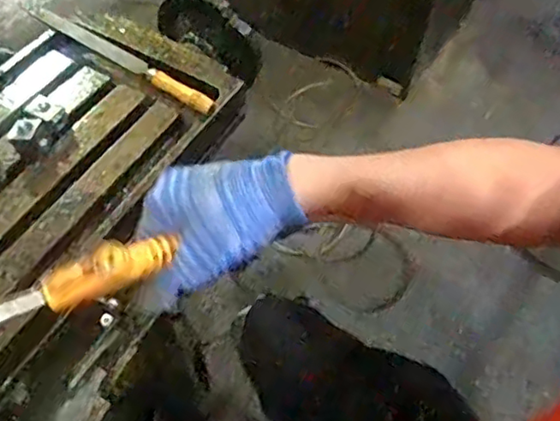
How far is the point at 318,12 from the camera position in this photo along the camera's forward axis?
1.779 m

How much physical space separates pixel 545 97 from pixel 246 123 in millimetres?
959

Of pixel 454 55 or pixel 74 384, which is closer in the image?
pixel 74 384

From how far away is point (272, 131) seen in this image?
2.020 meters

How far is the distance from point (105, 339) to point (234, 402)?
159 millimetres

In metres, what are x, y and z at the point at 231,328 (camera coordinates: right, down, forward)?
(-0.056, 0.136, 0.710)

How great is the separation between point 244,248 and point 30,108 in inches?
13.09

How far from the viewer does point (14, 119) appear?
0.577 meters

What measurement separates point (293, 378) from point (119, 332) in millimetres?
204

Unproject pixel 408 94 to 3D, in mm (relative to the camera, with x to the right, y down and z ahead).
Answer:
(430, -390, 1995)

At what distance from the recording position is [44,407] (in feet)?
1.990

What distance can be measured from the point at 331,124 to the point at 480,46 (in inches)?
21.23

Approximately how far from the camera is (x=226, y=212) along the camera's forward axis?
0.367m

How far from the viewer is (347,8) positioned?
5.740 ft

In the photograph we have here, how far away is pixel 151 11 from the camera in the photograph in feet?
6.828

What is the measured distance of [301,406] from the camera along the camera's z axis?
70.3cm

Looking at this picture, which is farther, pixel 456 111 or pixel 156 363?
pixel 456 111

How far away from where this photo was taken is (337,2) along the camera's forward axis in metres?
1.748

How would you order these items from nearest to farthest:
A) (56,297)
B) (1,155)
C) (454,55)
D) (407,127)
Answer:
1. (56,297)
2. (1,155)
3. (454,55)
4. (407,127)

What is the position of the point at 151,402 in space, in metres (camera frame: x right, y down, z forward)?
(-0.135, 0.201, 0.652)

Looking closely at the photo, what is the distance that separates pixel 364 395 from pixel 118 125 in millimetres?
410

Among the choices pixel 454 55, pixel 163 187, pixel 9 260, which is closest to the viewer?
pixel 163 187
